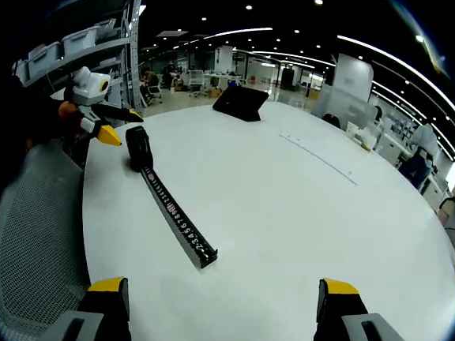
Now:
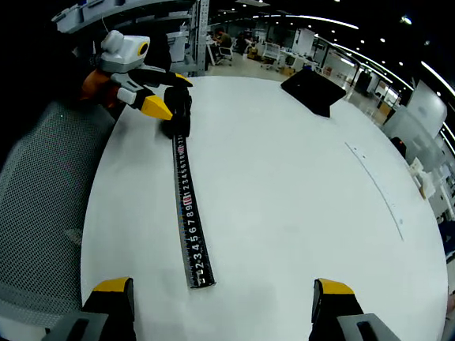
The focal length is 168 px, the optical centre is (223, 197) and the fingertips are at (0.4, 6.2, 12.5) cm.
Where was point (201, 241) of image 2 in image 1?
[203, 243]
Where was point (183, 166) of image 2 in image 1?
[158, 187]
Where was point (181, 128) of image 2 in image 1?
[145, 162]
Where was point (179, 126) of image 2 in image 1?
[144, 161]
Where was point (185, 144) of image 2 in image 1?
[153, 172]
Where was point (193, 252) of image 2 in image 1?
[201, 253]
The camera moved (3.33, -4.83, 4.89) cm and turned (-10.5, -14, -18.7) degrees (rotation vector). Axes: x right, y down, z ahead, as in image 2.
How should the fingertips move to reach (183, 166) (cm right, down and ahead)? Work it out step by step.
Same point in image 1: (158, 187)
Lens distortion: small
With the camera's turn undone = (158, 187) rotated by (10.5, 14, 18.7) degrees = (211, 144)
Disparity in x = 211 - 183 = 28 px
Pixels from centre = 211 - 223 = -12 px
Depth = (focal length * move right - pixels from centre * move ahead) / disparity = (168 * 3.33 - (-12) * 4.89) / 28 = (559.44 - (-58.68)) / 28 = 618.12 / 28 = 22.1 cm
Right of the camera: about -5.4 cm
Down from the camera: about -4.2 cm
Offset = (right, down, depth) - fingertips = (-5.4, -4.2, 22.1) - (0.4, 6.2, 12.5) = (-5.8, -10.4, 9.6) cm
Between the fingers? no
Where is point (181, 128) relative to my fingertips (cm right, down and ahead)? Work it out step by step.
Same point in image 1: (145, 162)
Lens distortion: too large to triangulate
Depth: about 26.9 cm
Right of the camera: about -7.4 cm
Down from the camera: about -12.2 cm
Offset = (right, down, depth) - fingertips = (-7.4, -12.2, 26.9) - (0.4, 6.2, 12.5) = (-7.8, -18.4, 14.4) cm
Between the fingers? no
